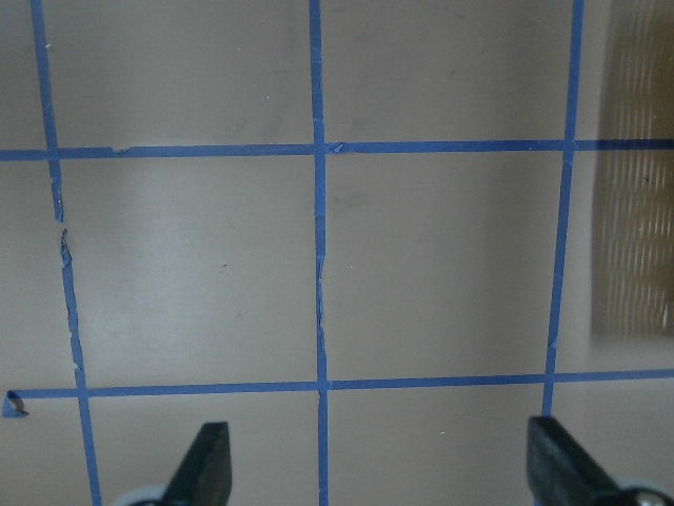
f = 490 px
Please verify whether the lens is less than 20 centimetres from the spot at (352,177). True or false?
False
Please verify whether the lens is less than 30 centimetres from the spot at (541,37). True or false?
False
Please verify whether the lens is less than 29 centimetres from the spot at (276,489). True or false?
False
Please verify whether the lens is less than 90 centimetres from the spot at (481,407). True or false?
True
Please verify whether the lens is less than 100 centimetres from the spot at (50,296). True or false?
True
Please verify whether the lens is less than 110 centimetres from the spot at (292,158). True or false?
True
